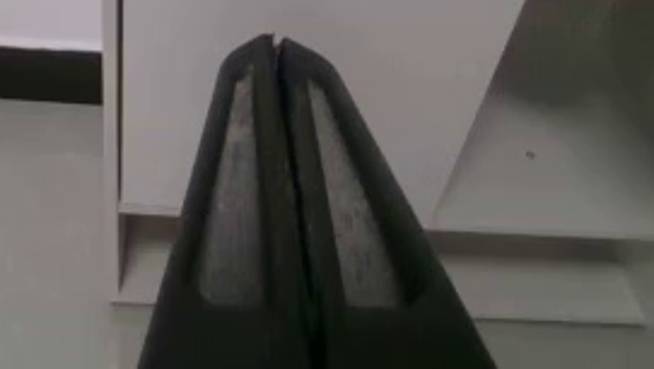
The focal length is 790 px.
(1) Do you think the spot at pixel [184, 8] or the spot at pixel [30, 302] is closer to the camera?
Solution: spot at pixel [184, 8]
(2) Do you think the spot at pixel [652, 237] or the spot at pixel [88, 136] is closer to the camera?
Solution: spot at pixel [652, 237]
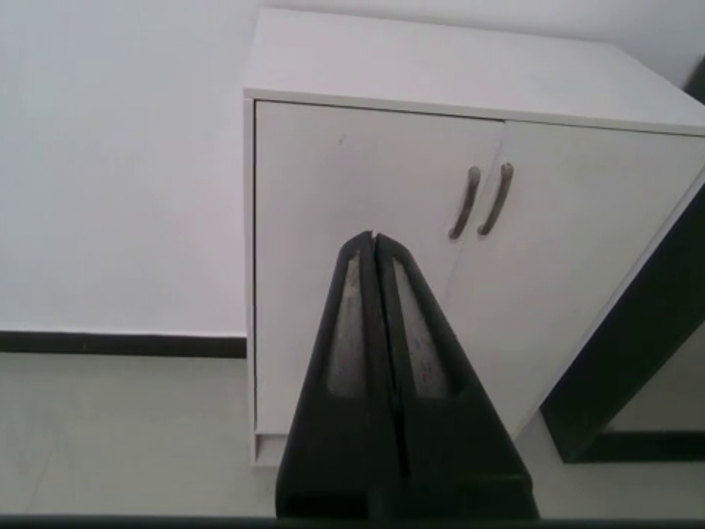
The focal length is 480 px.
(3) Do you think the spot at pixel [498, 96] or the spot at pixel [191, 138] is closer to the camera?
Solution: spot at pixel [498, 96]
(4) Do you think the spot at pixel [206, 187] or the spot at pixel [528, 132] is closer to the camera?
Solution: spot at pixel [528, 132]
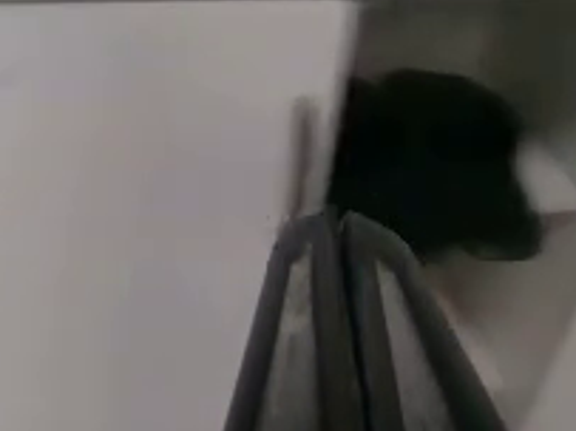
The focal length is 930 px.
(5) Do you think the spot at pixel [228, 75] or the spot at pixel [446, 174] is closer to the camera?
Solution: spot at pixel [228, 75]
